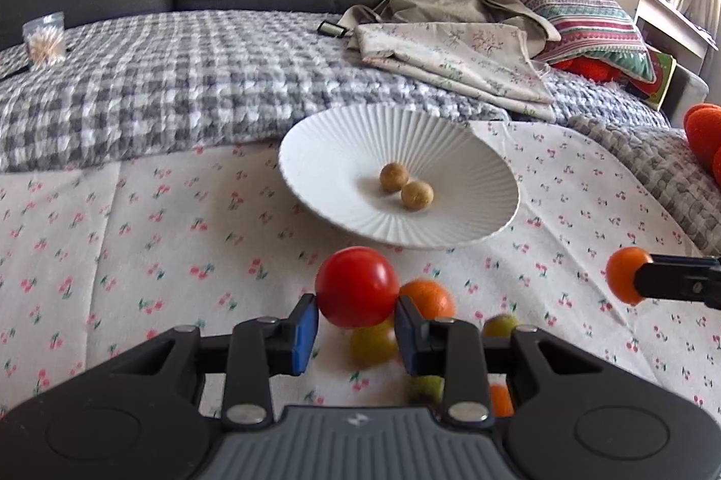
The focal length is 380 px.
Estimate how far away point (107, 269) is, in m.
0.241
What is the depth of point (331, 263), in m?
0.144
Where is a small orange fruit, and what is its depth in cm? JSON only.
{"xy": [430, 297], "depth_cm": 22.4}
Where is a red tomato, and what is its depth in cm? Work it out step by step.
Location: (357, 284)
Endpoints: (315, 287), (399, 287)
Size in pixels = 399 − 315 = 84 px
True size ≈ 3.2 cm
Depth = focal length × true size / size in pixels = 380 × 3.2 / 84 = 14.5 cm
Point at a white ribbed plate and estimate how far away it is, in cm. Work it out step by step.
Location: (335, 153)
Endpoints: (280, 149), (518, 203)
Size in pixels = √((518 − 280)² + (203 − 149)²) = 244 px
True size ≈ 21.0 cm
Depth = focal length × true size / size in pixels = 380 × 21.0 / 244 = 32.7 cm
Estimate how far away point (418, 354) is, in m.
0.097
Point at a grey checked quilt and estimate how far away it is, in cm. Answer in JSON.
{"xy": [160, 83], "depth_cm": 36.2}
